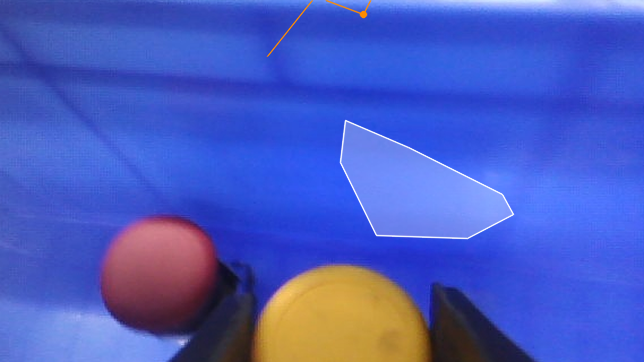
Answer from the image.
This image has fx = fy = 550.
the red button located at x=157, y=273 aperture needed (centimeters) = 3.8
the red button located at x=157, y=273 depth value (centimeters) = 17.9
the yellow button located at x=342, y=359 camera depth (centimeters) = 10.8
